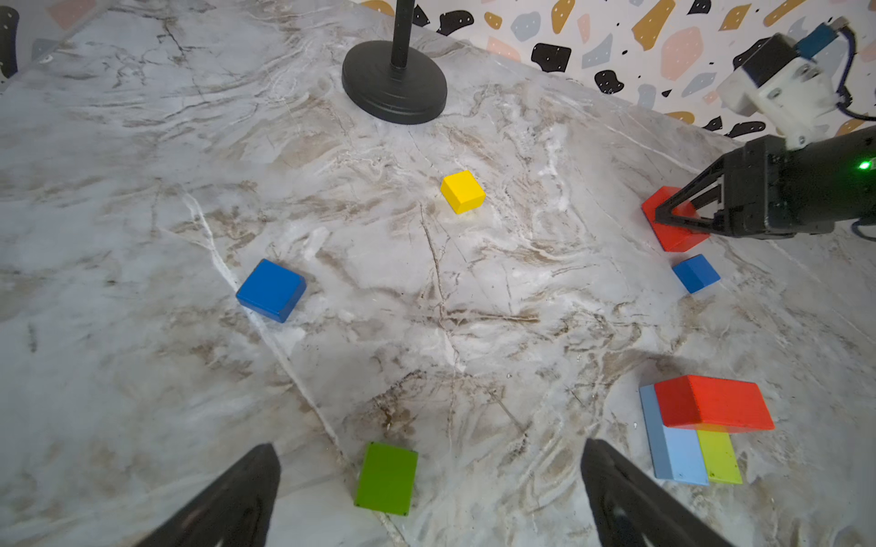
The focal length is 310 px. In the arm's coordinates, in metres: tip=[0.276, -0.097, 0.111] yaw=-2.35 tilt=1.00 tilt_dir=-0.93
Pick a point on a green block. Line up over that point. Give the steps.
Green block: pixel (384, 492)
Spot straight below the gripper: (390, 469)
Error right in the image ~ -0.001 m
Error up in the image ~ -0.010 m
Image right, in the arm's axes = (cos(yaw), sin(yaw)) = (cos(-2.35), sin(-2.35)) = (-0.703, -0.711)
Image up, in the arm's axes = (-sin(yaw), cos(yaw)) = (0.711, -0.703)
Move = error right * image right + error up * image up = -0.001 * (-0.703, -0.711) + (-0.010) * (0.711, -0.703) = (-0.006, 0.008) m
New position = tip + move = (0.276, -0.097) + (-0.006, 0.008) = (0.270, -0.089) m
Length of the move = sqrt((-0.006)**2 + 0.008**2) = 0.010 m
Lined up before the move (within 0.02 m)? 0.010 < 0.02, so yes
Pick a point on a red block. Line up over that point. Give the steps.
Red block: pixel (704, 403)
Spot straight below the gripper: (390, 469)
Error right in the image ~ 0.199 m
Error up in the image ~ 0.035 m
Image right, in the arm's axes = (cos(yaw), sin(yaw)) = (cos(-2.35), sin(-2.35)) = (-0.703, -0.711)
Image up, in the arm's axes = (-sin(yaw), cos(yaw)) = (0.711, -0.703)
Move = error right * image right + error up * image up = 0.199 * (-0.703, -0.711) + 0.035 * (0.711, -0.703) = (-0.115, -0.166) m
New position = tip + move = (0.276, -0.097) + (-0.115, -0.166) = (0.161, -0.263) m
Length of the move = sqrt((-0.115)**2 + (-0.166)**2) = 0.202 m
Lined up before the move (within 0.02 m)? 0.202 >= 0.02, so no
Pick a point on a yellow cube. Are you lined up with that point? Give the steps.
Yellow cube: pixel (463, 192)
Spot straight below the gripper: (390, 469)
Error right in the image ~ 0.053 m
Error up in the image ~ 0.204 m
Image right, in the arm's axes = (cos(yaw), sin(yaw)) = (cos(-2.35), sin(-2.35)) = (-0.703, -0.711)
Image up, in the arm's axes = (-sin(yaw), cos(yaw)) = (0.711, -0.703)
Move = error right * image right + error up * image up = 0.053 * (-0.703, -0.711) + 0.204 * (0.711, -0.703) = (0.108, -0.181) m
New position = tip + move = (0.276, -0.097) + (0.108, -0.181) = (0.384, -0.278) m
Length of the move = sqrt(0.108**2 + (-0.181)**2) = 0.211 m
Lined up (within 0.02 m)? 0.211 >= 0.02, so no
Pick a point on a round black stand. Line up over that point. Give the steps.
Round black stand: pixel (393, 80)
Spot straight below the gripper: (390, 469)
Error right in the image ~ -0.018 m
Error up in the image ~ 0.329 m
Image right, in the arm's axes = (cos(yaw), sin(yaw)) = (cos(-2.35), sin(-2.35)) = (-0.703, -0.711)
Image up, in the arm's axes = (-sin(yaw), cos(yaw)) = (0.711, -0.703)
Move = error right * image right + error up * image up = -0.018 * (-0.703, -0.711) + 0.329 * (0.711, -0.703) = (0.247, -0.218) m
New position = tip + move = (0.276, -0.097) + (0.247, -0.218) = (0.523, -0.315) m
Length of the move = sqrt(0.247**2 + (-0.218)**2) = 0.329 m
Lined up before the move (within 0.02 m)? 0.329 >= 0.02, so no
